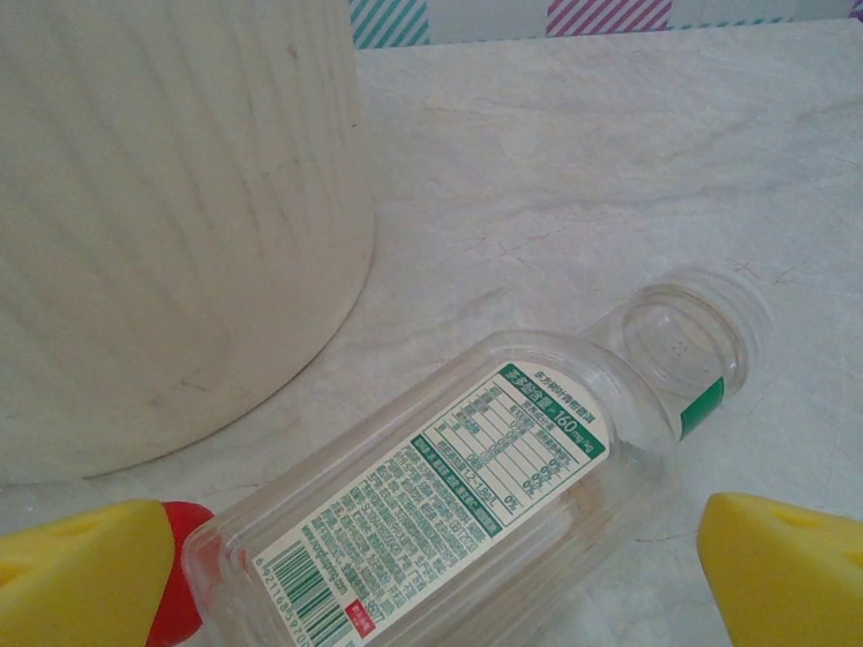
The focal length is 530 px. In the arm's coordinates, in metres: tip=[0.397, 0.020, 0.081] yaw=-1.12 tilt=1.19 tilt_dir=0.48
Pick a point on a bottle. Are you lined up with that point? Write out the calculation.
Bottle: pixel (441, 525)
Going straight down, the gripper lands at: (437, 545)
Error right in the image: about 0.001 m
Error up in the image: about 0.004 m
Image right, in the arm's axes = (cos(yaw), sin(yaw)) = (cos(-1.12), sin(-1.12)) = (0.436, -0.900)
Image up, in the arm's axes = (-sin(yaw), cos(yaw)) = (0.900, 0.436)
Move = error right * image right + error up * image up = 0.001 * (0.436, -0.900) + 0.004 * (0.900, 0.436) = (0.004, 0.001) m
Target = tip + move = (0.397, 0.020) + (0.004, 0.001) = (0.401, 0.021) m
Distance to move = sqrt(0.004^2 + 0.001^2) = 0.004 m
Lined up (within 0.02 m)? 0.004 < 0.02, so yes
